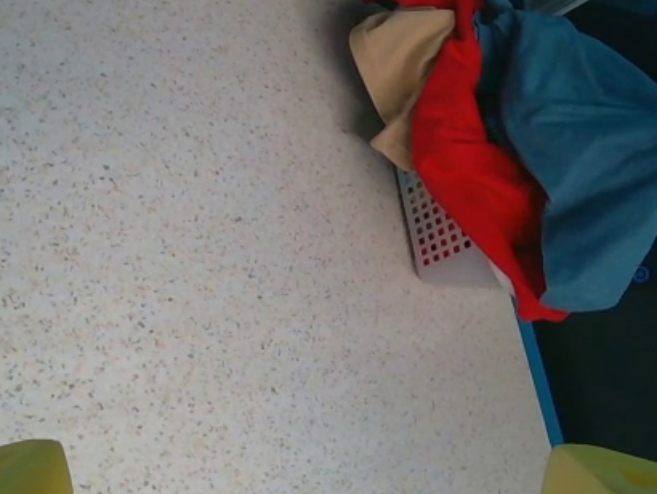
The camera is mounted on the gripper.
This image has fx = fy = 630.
Can you tell how far the spot at pixel (138, 263) is from the camera?
[A] 3.018 meters [B] 1.533 meters [C] 0.395 meters [D] 0.779 meters
Answer: C
Give me the depth of the spot at pixel (367, 336).
[A] 0.537 meters [B] 0.303 meters
Answer: A
Which one is closer up, the spot at pixel (217, 287) or the spot at pixel (622, 318)?
[A] the spot at pixel (217, 287) [B] the spot at pixel (622, 318)
Answer: A
Looking at this photo, would you say the spot at pixel (319, 427) is nearer to the camera than the tan cloth at (401, 63)?
[A] No [B] Yes
Answer: B
Tell me the distance between the camera and the spot at pixel (137, 440).
[A] 0.861 meters [B] 0.360 meters [C] 0.556 meters [D] 1.332 meters
Answer: B
How far does the camera sit from the spot at pixel (399, 300)?
[A] 0.584 meters [B] 0.280 meters
Answer: A
